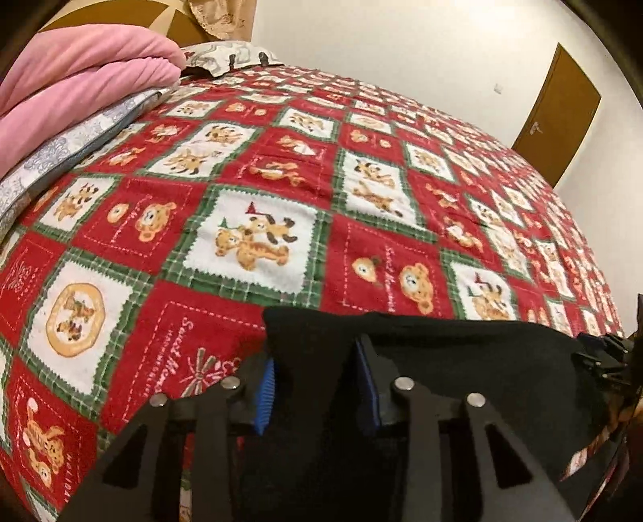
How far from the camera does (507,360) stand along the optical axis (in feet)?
0.40

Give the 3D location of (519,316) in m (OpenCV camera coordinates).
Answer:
(0.196, 0.040, 0.171)

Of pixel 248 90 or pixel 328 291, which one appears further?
pixel 248 90

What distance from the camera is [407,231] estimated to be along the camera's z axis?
0.20 meters

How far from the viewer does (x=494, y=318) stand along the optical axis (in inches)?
6.34

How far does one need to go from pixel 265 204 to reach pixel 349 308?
0.10 metres

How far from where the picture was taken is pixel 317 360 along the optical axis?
3.90 inches

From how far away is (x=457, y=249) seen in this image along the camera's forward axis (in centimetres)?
20.3

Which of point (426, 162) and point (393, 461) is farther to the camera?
point (426, 162)

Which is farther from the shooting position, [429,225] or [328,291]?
[429,225]

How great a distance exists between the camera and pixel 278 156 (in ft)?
0.77

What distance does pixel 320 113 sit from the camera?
355mm

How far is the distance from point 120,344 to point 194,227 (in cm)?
9.0

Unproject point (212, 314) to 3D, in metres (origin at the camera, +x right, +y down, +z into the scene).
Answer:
(-0.054, 0.021, 0.120)

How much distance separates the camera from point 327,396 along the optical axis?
0.09 metres

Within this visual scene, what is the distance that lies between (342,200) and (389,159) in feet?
0.51

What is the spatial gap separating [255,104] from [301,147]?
17.7 cm
